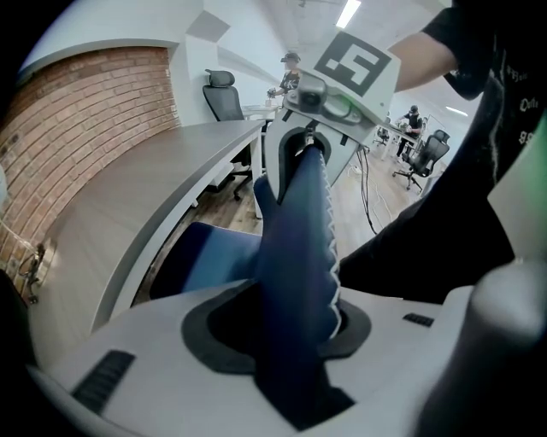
How far back from the lens is the spot at pixel 338,118 in cm? Answer: 10.5 centimetres.
Of the spot at pixel 353,147 and the spot at pixel 196,182, which has the smaller depth? Answer: The spot at pixel 353,147.
Depth reading at the spot at pixel 339,246 in cm? Answer: 93.6 centimetres.
distance camera the spot at pixel 363,227
Give it in cm. Answer: 105.4 centimetres.
The spot at pixel 349,218 nearer to the lens than the spot at pixel 228,182? Yes or no? Answer: Yes.
How far off is the spot at pixel 339,246 from the spot at pixel 349,218 in cm? Answer: 36.3 centimetres.
